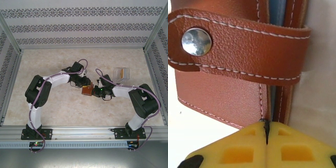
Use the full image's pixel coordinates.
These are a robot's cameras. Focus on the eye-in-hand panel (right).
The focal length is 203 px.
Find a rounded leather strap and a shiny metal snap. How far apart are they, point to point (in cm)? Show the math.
Rounded leather strap: at (241, 52), depth ≈ 6.8 cm
Shiny metal snap: at (196, 41), depth ≈ 6.7 cm
Gap in the image plane ≈ 1.6 cm
Depth gap = 6.8 − 6.7 = 0.1 cm
Total distance = √(gap in the image plane² + depth gap²) = √(1.6² + 0.1²) = 1.6 cm
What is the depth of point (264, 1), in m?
0.072
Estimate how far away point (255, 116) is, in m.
0.094
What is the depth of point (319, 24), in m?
0.077
